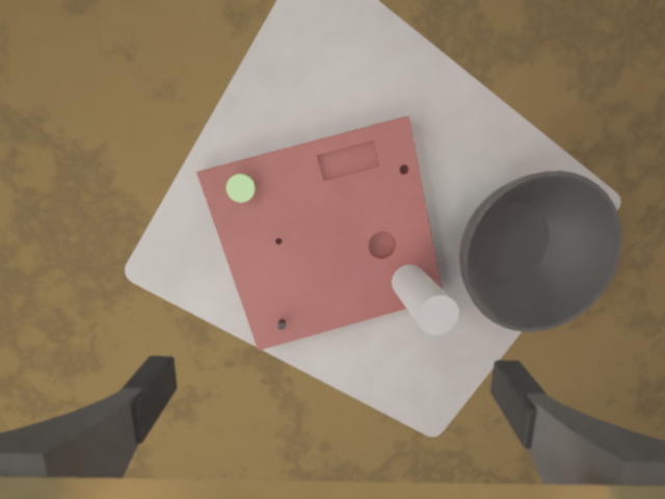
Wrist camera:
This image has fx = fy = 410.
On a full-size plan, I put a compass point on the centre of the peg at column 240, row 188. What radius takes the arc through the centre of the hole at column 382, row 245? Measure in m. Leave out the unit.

0.109

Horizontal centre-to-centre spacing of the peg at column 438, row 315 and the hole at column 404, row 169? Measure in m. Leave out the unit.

0.084

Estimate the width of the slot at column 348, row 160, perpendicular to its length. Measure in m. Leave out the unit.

0.018

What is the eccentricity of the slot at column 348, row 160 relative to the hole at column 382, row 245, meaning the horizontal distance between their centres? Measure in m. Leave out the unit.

0.067

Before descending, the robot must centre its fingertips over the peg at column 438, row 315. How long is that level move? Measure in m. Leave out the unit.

0.085

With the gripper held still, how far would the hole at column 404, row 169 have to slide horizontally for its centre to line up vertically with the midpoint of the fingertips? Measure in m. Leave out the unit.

0.084

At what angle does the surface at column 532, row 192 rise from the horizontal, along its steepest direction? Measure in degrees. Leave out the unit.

48

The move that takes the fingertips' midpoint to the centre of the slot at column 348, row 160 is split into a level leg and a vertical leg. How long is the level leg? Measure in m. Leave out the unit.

0.062

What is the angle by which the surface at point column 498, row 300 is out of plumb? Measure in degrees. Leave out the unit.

32

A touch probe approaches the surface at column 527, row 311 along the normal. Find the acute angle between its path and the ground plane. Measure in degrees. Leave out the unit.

24

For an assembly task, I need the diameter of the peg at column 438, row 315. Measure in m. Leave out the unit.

0.026

